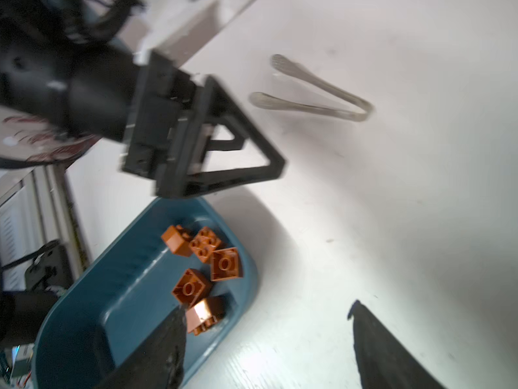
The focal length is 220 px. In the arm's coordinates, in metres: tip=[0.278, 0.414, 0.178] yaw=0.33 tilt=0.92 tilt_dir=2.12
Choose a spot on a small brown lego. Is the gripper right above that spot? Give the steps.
Small brown lego: at (192, 289)
Where the gripper would land: (311, 303)
Error right in the picture ≈ -0.139 m
Error up in the picture ≈ 0.015 m
Picture right, in the arm's axes = (cos(yaw), sin(yaw)) = (cos(0.33), sin(0.33)) = (0.946, 0.324)
Picture up, in the arm's axes = (-sin(yaw), cos(yaw)) = (-0.324, 0.946)
Move = error right · picture right + error up · picture up = -0.139 · (0.946, 0.324) + 0.015 · (-0.324, 0.946) = (-0.136, -0.031) m
New position = tip + move = (0.278, 0.414) + (-0.136, -0.031) = (0.142, 0.383) m
Length of the move = √((-0.136)² + (-0.031)²) = 0.139 m
Lined up (within 0.02 m)? 0.139 ≥ 0.02, so no
